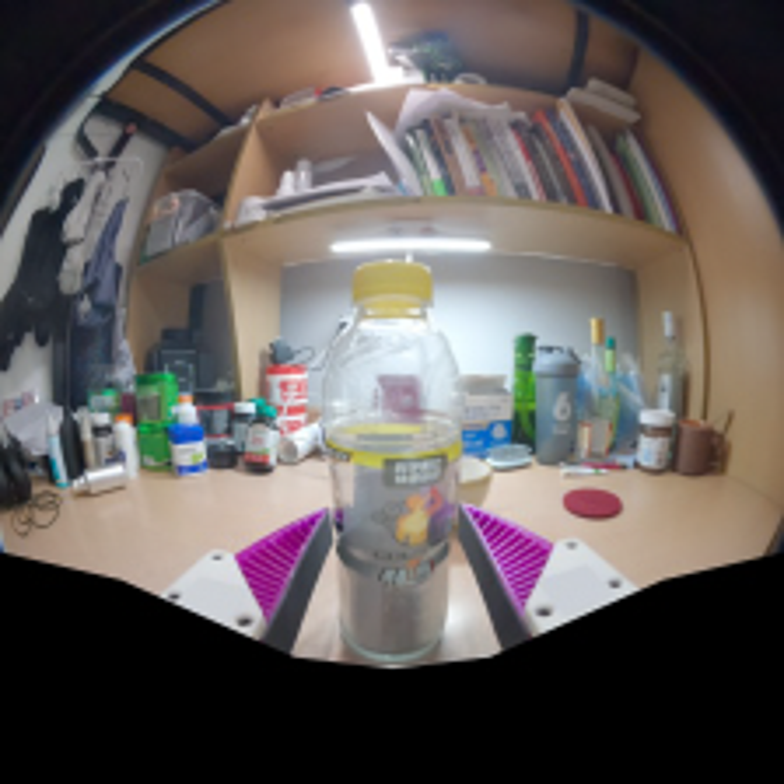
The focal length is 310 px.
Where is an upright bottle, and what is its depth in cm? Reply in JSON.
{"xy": [390, 449], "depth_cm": 12.6}
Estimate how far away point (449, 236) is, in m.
0.572
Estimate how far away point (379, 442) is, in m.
0.126
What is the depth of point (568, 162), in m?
0.400
